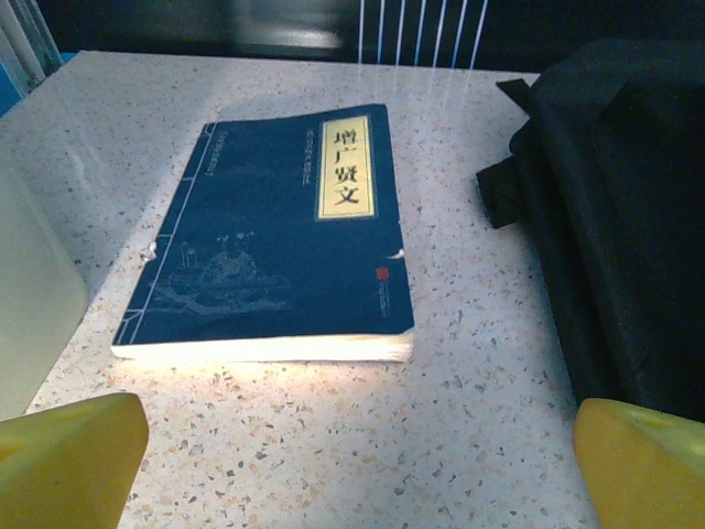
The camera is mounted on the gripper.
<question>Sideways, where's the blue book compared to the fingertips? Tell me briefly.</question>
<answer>From here, 4.1 cm to the left.</answer>
